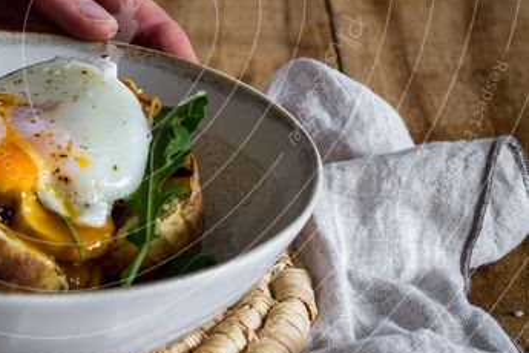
Operator: depth from camera for the poached egg
Robot: Approx. 75.3 cm
